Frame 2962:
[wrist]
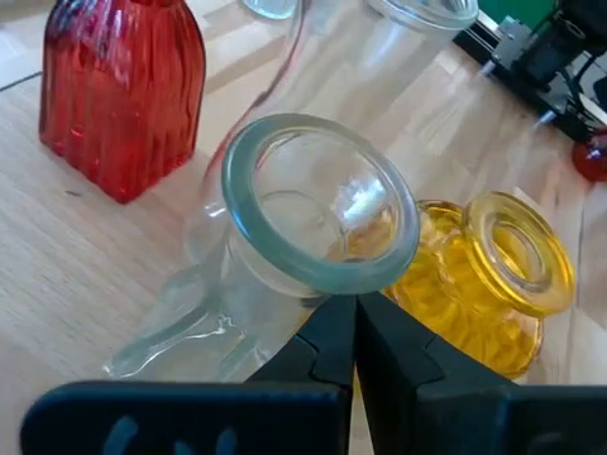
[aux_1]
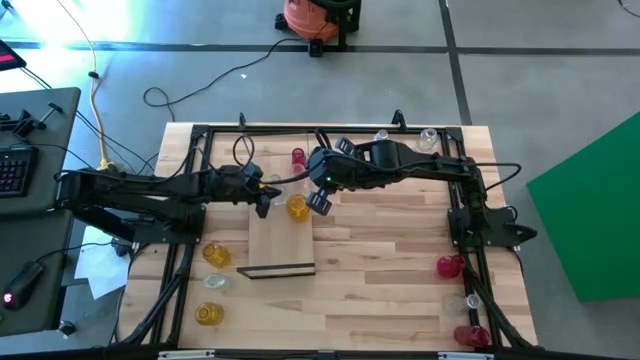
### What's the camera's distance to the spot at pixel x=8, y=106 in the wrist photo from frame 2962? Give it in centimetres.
24.2 cm.

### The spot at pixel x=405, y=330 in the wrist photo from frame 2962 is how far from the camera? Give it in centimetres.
7.6 cm.

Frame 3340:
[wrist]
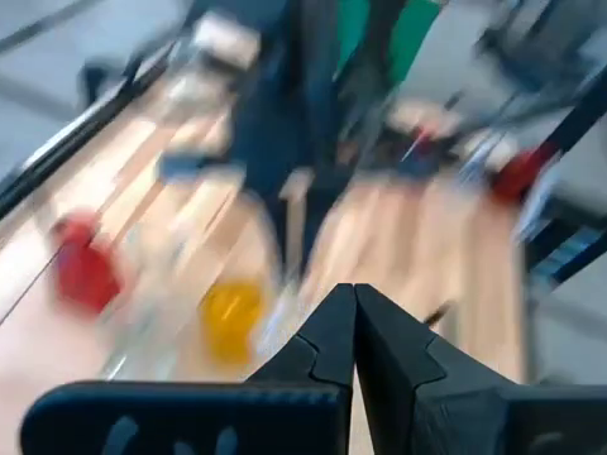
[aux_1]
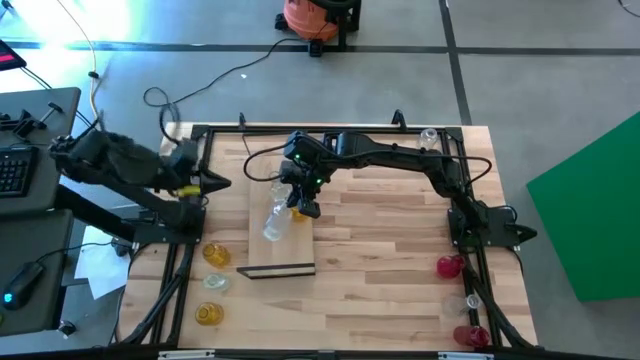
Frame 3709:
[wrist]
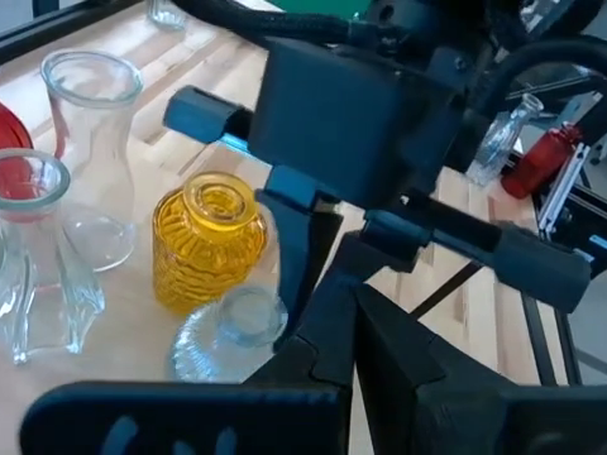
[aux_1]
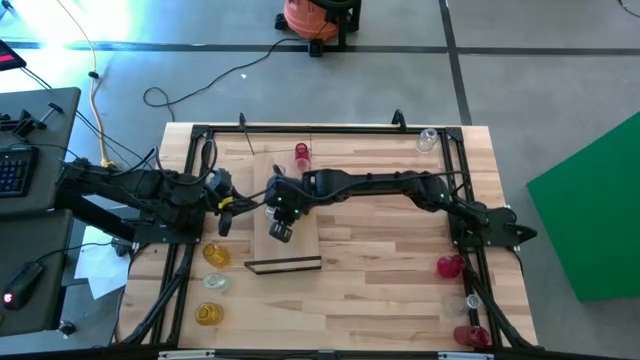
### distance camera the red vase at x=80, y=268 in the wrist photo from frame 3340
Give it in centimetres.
39.6 cm.

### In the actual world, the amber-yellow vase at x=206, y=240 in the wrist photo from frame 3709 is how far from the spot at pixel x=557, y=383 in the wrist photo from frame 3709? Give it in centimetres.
42.9 cm.

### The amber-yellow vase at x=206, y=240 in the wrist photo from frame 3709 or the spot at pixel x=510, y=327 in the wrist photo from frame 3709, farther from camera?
The spot at pixel x=510, y=327 in the wrist photo from frame 3709.

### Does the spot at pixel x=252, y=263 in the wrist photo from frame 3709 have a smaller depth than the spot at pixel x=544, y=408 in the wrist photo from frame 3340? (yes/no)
No.

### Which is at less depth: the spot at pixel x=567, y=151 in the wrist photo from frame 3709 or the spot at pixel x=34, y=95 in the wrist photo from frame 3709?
The spot at pixel x=34, y=95 in the wrist photo from frame 3709.

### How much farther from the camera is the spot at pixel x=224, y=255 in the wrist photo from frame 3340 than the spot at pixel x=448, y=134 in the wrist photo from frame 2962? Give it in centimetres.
13.7 cm.

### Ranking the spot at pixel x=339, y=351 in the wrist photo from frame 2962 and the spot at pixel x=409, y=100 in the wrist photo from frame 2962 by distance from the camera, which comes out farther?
The spot at pixel x=409, y=100 in the wrist photo from frame 2962.

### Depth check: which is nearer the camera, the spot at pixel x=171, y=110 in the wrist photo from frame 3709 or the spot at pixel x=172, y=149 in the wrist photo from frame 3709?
The spot at pixel x=171, y=110 in the wrist photo from frame 3709.

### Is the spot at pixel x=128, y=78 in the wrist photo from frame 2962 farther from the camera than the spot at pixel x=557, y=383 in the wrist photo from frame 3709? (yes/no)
No.

